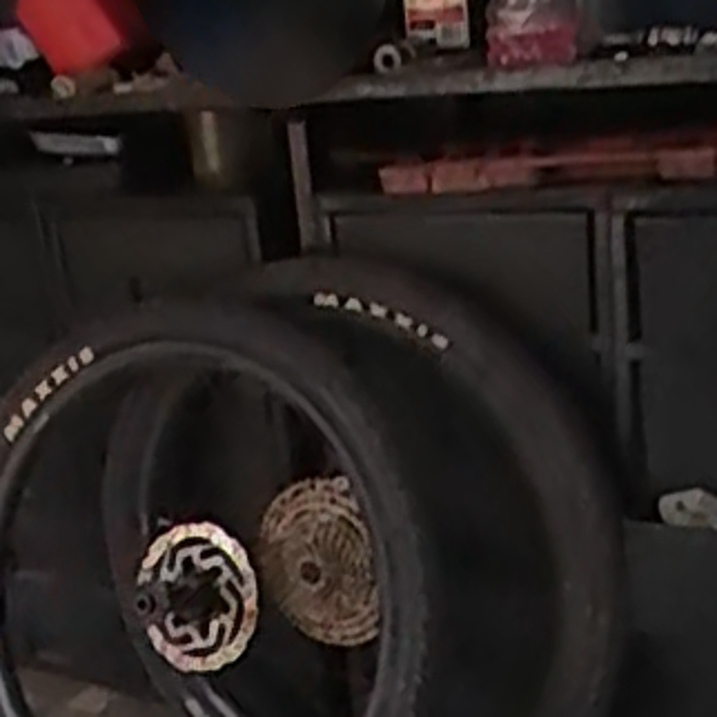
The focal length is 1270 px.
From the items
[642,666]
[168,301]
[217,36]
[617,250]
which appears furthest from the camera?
[217,36]

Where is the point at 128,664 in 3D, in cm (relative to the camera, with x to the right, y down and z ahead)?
(-32.6, 43.3, 177.4)

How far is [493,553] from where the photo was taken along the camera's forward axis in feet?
4.384

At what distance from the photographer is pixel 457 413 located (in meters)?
1.333

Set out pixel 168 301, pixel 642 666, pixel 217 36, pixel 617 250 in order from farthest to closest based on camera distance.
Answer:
pixel 217 36 → pixel 168 301 → pixel 642 666 → pixel 617 250

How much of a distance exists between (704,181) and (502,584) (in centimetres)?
45.7

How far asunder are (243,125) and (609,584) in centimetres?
69.1

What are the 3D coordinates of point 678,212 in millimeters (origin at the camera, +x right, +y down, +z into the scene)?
(296, -135, 1189)

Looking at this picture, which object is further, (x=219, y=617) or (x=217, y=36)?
(x=217, y=36)

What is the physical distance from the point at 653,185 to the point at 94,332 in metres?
0.664

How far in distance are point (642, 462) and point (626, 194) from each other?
0.866ft

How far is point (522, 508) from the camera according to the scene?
4.220ft

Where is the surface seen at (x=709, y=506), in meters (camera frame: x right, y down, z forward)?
(0.339, 0.143, 1.225)

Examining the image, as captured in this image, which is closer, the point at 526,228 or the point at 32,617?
the point at 526,228

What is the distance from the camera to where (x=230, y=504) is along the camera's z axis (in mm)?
1527

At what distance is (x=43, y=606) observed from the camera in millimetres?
1856

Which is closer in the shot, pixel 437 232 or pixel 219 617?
pixel 437 232

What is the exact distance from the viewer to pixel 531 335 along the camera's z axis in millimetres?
1289

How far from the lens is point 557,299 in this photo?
1.283m

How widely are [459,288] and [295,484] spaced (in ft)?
1.057

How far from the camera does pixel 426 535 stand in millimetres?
1226

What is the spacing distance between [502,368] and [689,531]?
0.243 metres

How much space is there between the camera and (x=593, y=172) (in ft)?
4.095
